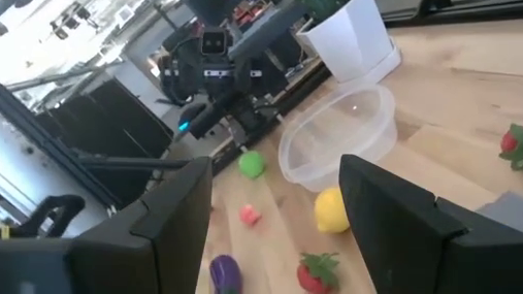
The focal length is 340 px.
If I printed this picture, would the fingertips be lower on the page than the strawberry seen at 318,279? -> No.
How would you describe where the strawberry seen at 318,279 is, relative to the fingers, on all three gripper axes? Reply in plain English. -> Head 5.5 cm right, 19.4 cm down and 13.3 cm forward.
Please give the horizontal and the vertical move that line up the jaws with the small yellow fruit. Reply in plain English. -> Needs 7.8 cm right and 17.0 cm down to point at the small yellow fruit.
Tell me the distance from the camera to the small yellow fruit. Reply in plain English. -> Somewhere near 34.4 cm.
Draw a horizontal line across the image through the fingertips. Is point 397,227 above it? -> No.
